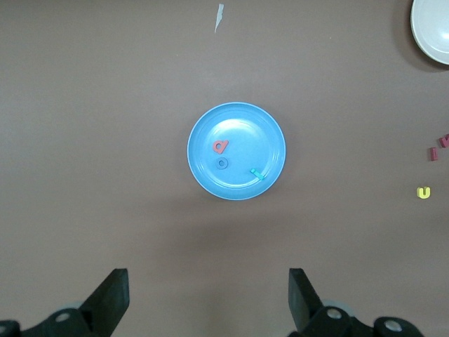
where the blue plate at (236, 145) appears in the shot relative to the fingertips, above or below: above
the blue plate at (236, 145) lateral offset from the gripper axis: 0.029 metres to the right
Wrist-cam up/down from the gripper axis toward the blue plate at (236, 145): up
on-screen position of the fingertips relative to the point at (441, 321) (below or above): above
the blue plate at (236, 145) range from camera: 0.562 metres
